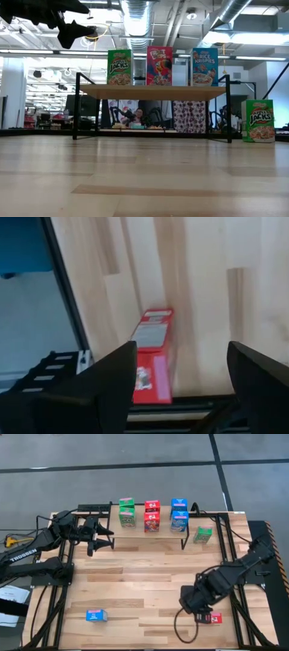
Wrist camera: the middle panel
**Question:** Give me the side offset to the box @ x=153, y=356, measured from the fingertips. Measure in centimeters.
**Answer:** 2.0 cm left or so.

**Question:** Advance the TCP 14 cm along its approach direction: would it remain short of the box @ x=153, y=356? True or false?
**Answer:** False

